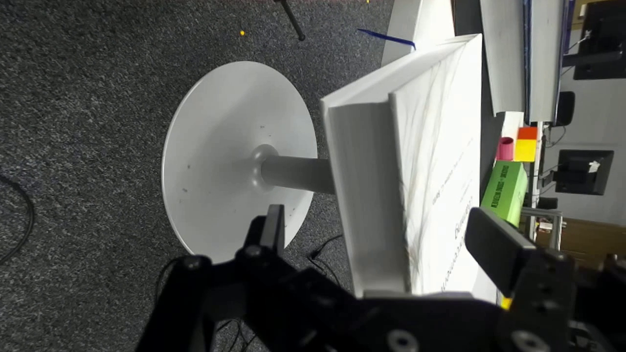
In terms of distance to the camera, which is greater: the thick white book located at (x=374, y=195) or the point at (x=573, y=225)?

The point at (x=573, y=225)

Between the point at (x=596, y=14) and the point at (x=411, y=185), which is nearer the lens?

The point at (x=411, y=185)

Calculate the distance from the thick white book located at (x=374, y=195) to the point at (x=573, y=225). Give it in cm.

629.8 cm

What's the depth to the point at (x=135, y=237)? Give it in cm.

83.0 cm

Kindly provide the distance between the point at (x=411, y=185) and the point at (x=432, y=265). Give it in cm.

7.3 cm

Which of the point at (x=292, y=183) and the point at (x=582, y=173) is the camera farther from?

The point at (x=582, y=173)

